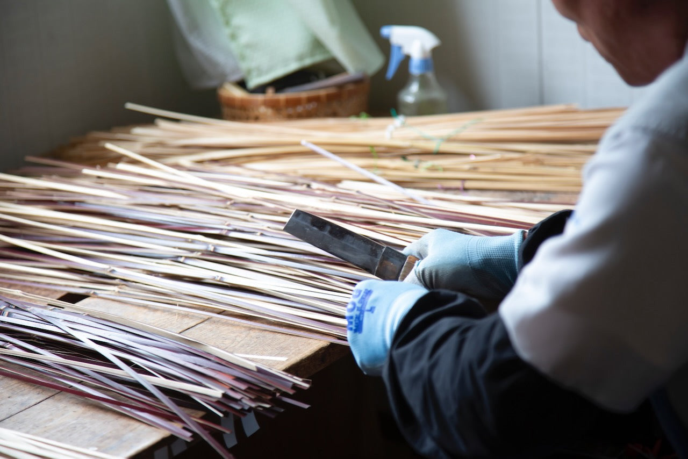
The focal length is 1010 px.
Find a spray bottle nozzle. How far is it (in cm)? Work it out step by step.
Location: (409, 47)
Edges: (380, 34), (431, 58)
Span in pixels = sqrt((431 - 380)^2 + (58 - 34)^2) = 56 px
Physical span: about 11.0 cm
Depth = focal length * physical span / span in pixels = 1010 * 11.0 / 56 = 198.4 cm
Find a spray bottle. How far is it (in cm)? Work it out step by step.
Location: (418, 69)
Edges: (403, 26), (427, 114)
Span in pixels = sqrt((427 - 403)^2 + (114 - 26)^2) = 91 px
Physical span: about 18.4 cm
Depth = focal length * physical span / span in pixels = 1010 * 18.4 / 91 = 204.2 cm
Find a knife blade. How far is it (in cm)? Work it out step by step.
Location: (350, 245)
Edges: (289, 220), (409, 272)
Span in pixels = sqrt((409 - 289)^2 + (272 - 220)^2) = 131 px
Physical span: about 17.6 cm
Depth = focal length * physical span / span in pixels = 1010 * 17.6 / 131 = 135.7 cm
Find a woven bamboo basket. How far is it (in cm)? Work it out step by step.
Location: (294, 102)
Edges: (221, 107), (367, 98)
Span in pixels = sqrt((367 - 221)^2 + (107 - 98)^2) = 146 px
Physical span: about 29.1 cm
Depth = focal length * physical span / span in pixels = 1010 * 29.1 / 146 = 201.3 cm
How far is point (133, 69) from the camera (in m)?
2.17
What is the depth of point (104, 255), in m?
1.48
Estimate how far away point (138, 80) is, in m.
2.19
